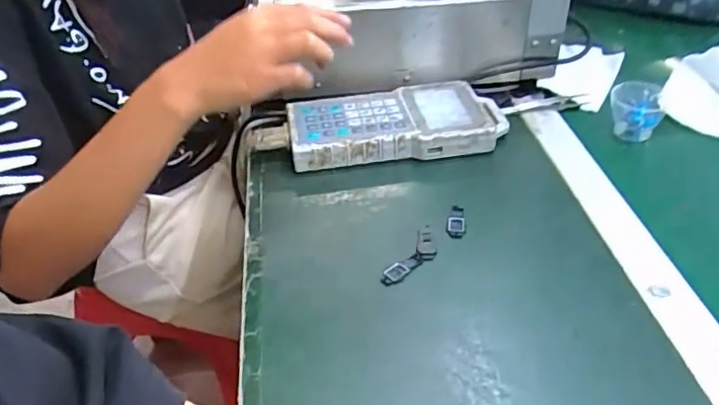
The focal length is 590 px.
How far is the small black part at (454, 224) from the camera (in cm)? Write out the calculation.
Endpoints: (456, 205), (455, 238)
Actual span: about 2.9 cm
Span in pixels = sqrt((456 - 455)^2 + (238 - 205)^2) = 33 px
Depth = focal length * actual span / span in pixels = 590 * 2.9 / 33 = 51.8 cm
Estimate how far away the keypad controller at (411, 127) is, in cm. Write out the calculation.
Endpoints: (289, 142), (504, 115)
Actual span: about 22.7 cm
Span in pixels = sqrt((504 - 289)^2 + (142 - 115)^2) = 217 px
Depth = focal length * actual span / span in pixels = 590 * 22.7 / 217 = 61.7 cm
